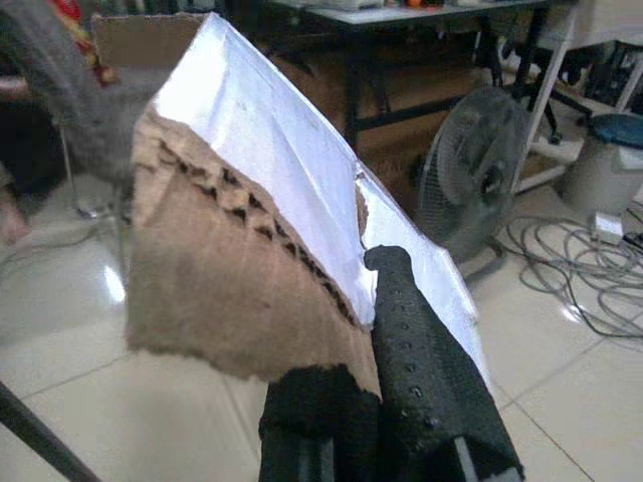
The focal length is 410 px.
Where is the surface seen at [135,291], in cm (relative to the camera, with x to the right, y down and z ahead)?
(-2.5, 0.7, 5.5)

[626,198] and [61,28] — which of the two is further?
[626,198]

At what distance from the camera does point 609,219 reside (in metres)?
1.373

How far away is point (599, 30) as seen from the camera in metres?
1.167

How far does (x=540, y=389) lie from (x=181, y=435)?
2.648 ft

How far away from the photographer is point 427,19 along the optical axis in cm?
82.5

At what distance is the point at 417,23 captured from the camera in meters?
0.824

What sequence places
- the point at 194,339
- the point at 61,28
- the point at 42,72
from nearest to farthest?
1. the point at 194,339
2. the point at 42,72
3. the point at 61,28

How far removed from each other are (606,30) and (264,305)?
1.520m

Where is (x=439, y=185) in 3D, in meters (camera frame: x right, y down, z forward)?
(0.257, -0.124, 0.923)

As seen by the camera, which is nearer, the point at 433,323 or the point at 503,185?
the point at 433,323

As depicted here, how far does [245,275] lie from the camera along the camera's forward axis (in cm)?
6.5

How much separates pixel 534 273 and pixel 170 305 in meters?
1.348

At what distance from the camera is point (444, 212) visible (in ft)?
3.186

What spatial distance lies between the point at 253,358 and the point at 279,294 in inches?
0.45

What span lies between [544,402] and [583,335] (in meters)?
0.251

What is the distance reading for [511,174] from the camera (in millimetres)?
1073

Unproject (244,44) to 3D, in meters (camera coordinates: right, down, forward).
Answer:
(-0.020, -0.049, 0.103)

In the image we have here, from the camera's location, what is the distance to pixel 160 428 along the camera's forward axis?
0.859 meters

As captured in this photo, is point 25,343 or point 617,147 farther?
point 617,147

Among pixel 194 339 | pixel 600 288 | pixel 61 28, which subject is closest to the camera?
pixel 194 339

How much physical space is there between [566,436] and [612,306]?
452 mm

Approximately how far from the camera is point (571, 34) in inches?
43.52
